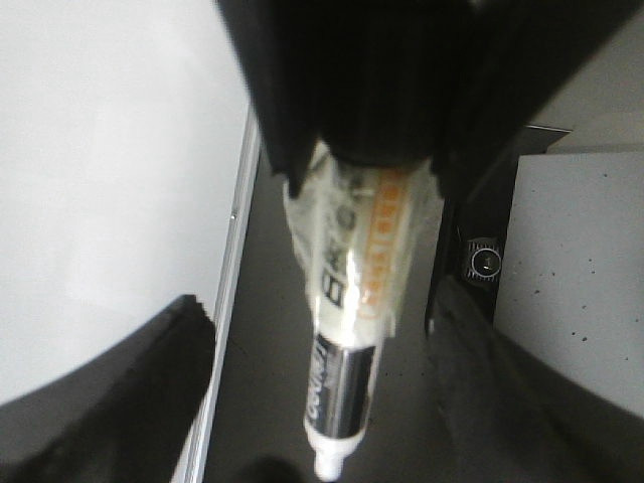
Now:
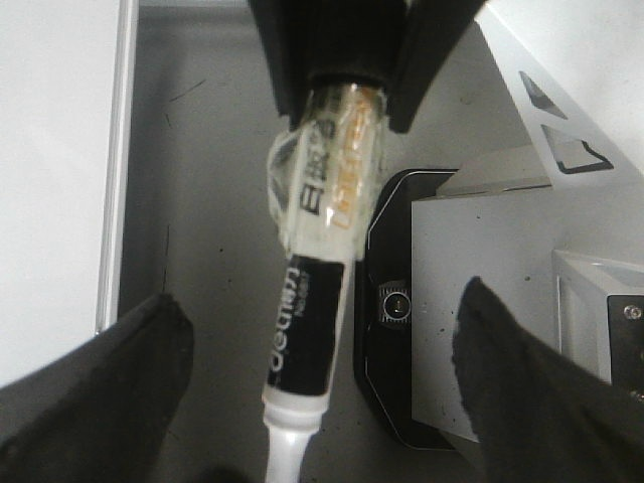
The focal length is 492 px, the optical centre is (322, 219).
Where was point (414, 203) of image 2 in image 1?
[521, 158]
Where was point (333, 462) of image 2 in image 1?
[391, 405]
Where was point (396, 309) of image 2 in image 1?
[486, 266]
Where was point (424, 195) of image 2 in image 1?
[534, 150]
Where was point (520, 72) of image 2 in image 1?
out of view
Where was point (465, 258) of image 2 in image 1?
[579, 218]
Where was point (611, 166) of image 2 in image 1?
out of view
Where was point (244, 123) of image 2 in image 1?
hidden
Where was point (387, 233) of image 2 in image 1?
[485, 188]
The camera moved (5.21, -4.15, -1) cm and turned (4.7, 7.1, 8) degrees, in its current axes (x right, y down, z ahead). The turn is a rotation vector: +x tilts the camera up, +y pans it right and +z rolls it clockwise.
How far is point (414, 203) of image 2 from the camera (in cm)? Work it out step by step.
Same point in image 1: (521, 158)
Lens distortion: small
With the camera's turn undone = (521, 158) rotated by (-4.7, -7.1, -8) degrees = (445, 179)
Shift in x = 445 - 414 = 31 px
Pixels from centre = 445 - 322 = 123 px
Depth = (focal length × move right - pixels from centre × move ahead) / shift = (492 × 5.21 - 123 × (-1)) / 31 = (2563.32 - (-123)) / 31 = 2686.32 / 31 = 86.7 cm
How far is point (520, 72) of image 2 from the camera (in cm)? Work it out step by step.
Same point in image 1: out of view, so can't triangulate
Estimated depth ≈ 40.7 cm
